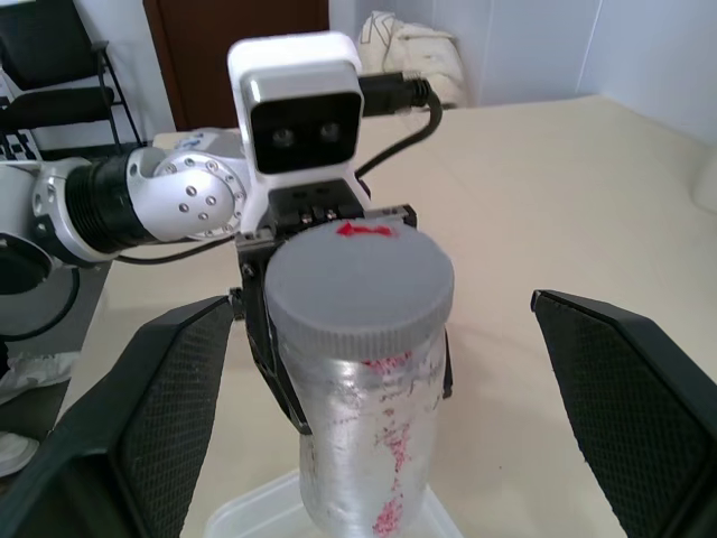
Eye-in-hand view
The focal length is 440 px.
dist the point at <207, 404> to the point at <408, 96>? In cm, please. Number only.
14.5
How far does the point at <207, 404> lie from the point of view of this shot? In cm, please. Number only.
8.4
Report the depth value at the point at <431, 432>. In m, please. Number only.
0.133
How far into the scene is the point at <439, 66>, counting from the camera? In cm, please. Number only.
107.3
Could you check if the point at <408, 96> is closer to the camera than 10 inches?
Yes.
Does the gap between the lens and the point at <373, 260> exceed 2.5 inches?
Yes.
